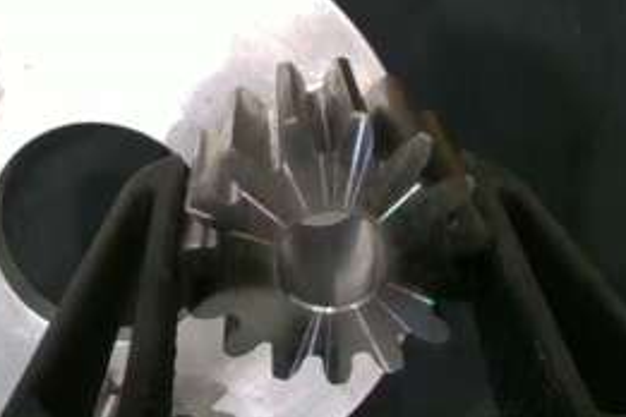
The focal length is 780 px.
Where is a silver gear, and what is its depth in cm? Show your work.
Position in the image: (317, 216)
Edges: (301, 364), (350, 70)
Apparent span = sqrt((350 - 301)^2 + (364 - 70)^2) = 298 px
True span: about 4.2 cm
Distance = focal length * true span / apparent span = 780 * 4.2 / 298 = 11.0 cm
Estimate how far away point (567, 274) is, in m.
0.09
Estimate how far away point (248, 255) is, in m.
0.10
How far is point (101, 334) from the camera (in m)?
0.09
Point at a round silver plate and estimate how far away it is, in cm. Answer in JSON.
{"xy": [104, 8], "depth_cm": 15.1}
